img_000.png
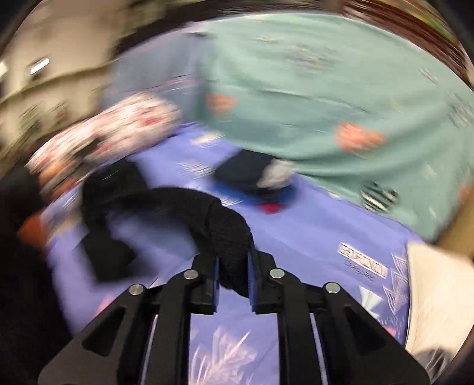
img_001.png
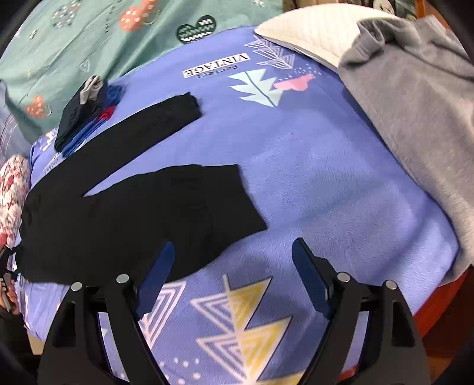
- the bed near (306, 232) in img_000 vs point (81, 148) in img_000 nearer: the bed near (306, 232) in img_000
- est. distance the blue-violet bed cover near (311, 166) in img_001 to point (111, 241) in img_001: 10.2 inches
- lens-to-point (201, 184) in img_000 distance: 23.4 inches
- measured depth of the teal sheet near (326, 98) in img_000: 19.6 inches
